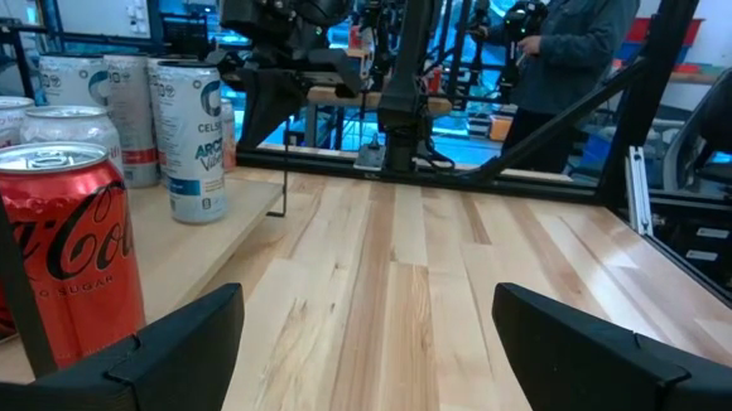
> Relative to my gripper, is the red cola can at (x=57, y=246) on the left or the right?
left
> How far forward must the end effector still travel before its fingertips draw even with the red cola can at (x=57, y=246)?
8.3 cm
